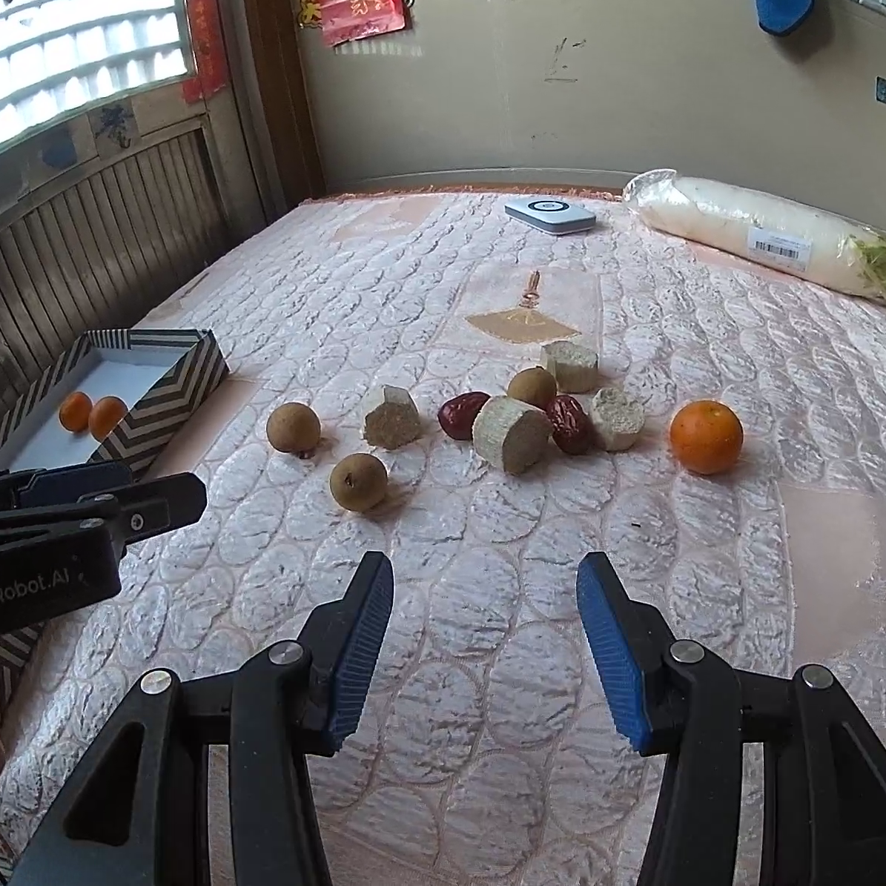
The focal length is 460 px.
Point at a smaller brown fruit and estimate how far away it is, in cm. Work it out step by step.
Position in the image: (533, 385)
Edges: (513, 377), (556, 394)
Apparent size = √((556 - 513)² + (394 - 377)²) = 46 px
Real size ≈ 2.2 cm
Depth = focal length · real size / apparent size = 460 · 2.2 / 46 = 22.0 cm
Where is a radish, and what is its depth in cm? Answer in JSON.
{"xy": [842, 255], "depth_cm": 27.1}
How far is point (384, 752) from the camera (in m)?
0.123
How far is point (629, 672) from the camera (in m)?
0.074
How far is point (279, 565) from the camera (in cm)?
17.7
